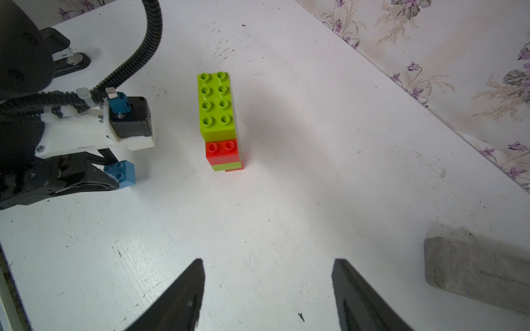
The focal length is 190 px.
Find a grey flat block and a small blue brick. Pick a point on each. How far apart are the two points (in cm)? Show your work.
Grey flat block: at (472, 269), depth ≈ 26.2 cm
Small blue brick: at (123, 171), depth ≈ 27.7 cm
Offset across the image ≈ 52.2 cm
Depth offset = 27.7 − 26.2 = 1.5 cm
Total distance = √(offset across the image² + depth offset²) = √(52.2² + 1.5²) = 52.2 cm
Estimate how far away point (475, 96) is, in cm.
35.8
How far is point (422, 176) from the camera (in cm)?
34.2
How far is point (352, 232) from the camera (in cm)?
29.9
